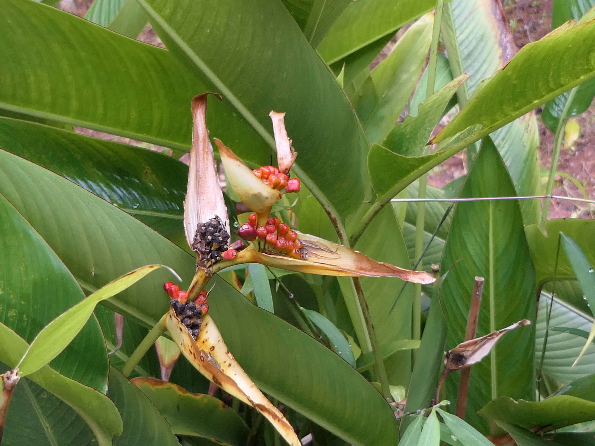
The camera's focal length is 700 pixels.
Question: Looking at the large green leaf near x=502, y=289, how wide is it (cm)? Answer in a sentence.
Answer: The estimated width of the large green leaf near x=502, y=289 is 11.7 centimetres.

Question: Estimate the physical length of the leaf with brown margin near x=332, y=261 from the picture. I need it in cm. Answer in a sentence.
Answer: At its longest, the leaf with brown margin near x=332, y=261 measures roughly 17.4 centimetres.

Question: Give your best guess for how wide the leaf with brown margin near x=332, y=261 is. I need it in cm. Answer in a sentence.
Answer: The leaf with brown margin near x=332, y=261 is roughly 2.9 centimetres across.

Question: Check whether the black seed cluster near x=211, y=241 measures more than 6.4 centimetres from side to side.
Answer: no

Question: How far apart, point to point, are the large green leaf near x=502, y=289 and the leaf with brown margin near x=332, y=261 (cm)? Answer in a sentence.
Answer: The 3D distance between the large green leaf near x=502, y=289 and the leaf with brown margin near x=332, y=261 comes to 36.3 centimetres.

